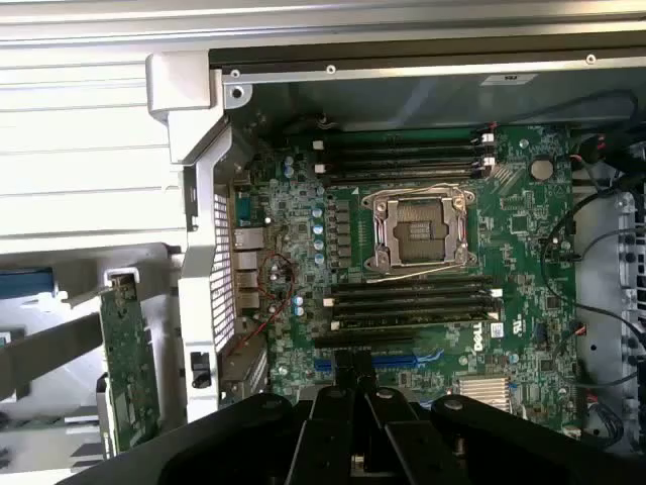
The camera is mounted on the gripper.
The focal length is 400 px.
[request] How far are point 605,208 and the socket near 423,230 from each other? (Unit: m)
[reply] 0.169
[request] Could you tell me how far apart point 616,110 and point 186,193 really are? (Unit: m)
[reply] 0.319
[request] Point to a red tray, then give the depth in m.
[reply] can't see any red tray
[request] how far point 166,98 from point 614,36
(Unit: m)
[reply] 0.243
